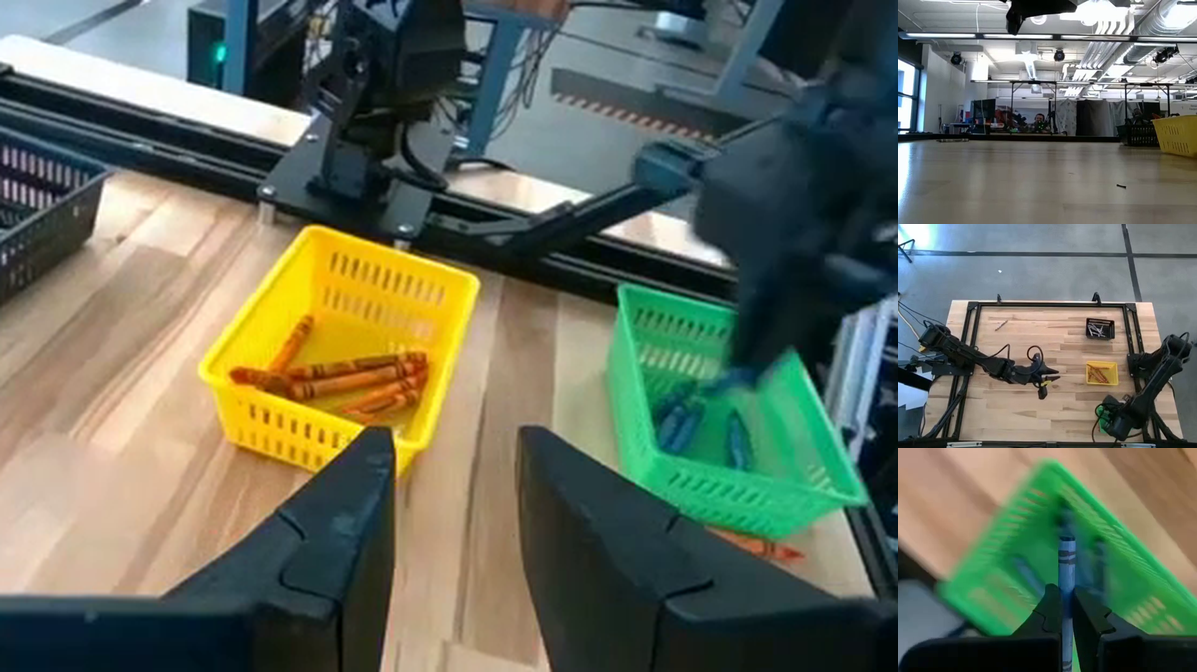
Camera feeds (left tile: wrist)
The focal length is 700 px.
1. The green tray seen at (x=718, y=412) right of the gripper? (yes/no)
Yes.
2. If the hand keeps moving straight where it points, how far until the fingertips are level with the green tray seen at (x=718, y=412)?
32.4 cm.
